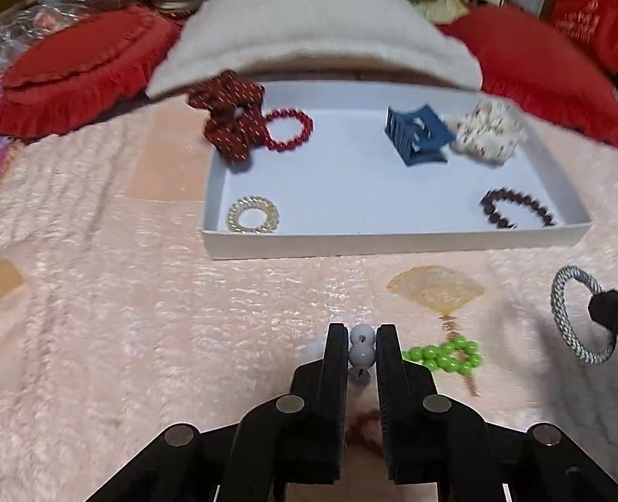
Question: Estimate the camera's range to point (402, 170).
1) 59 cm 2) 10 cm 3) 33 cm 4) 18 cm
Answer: 3)

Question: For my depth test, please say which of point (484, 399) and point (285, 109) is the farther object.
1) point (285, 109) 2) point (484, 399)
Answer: 1)

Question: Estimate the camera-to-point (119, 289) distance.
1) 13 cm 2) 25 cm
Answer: 2)

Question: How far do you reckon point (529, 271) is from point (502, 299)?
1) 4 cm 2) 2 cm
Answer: 1)

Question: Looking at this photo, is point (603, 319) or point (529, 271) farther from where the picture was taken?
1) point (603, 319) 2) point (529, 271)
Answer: 2)

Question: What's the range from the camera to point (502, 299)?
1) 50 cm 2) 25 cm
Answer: 2)

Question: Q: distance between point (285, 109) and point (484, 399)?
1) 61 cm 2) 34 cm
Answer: 2)

